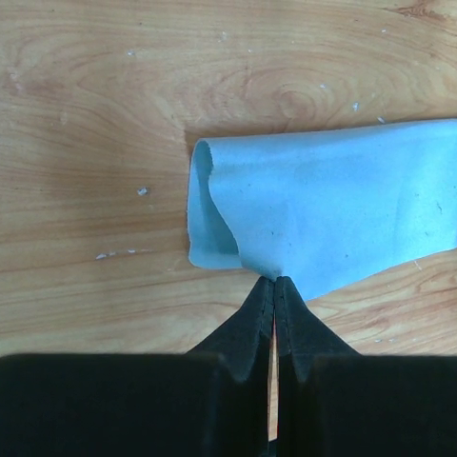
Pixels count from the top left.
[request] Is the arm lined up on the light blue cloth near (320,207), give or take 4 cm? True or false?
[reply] true
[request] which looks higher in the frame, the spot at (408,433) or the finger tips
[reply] the finger tips
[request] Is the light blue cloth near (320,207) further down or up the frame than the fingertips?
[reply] up
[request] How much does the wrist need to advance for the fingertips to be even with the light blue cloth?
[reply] roughly 3.0 cm
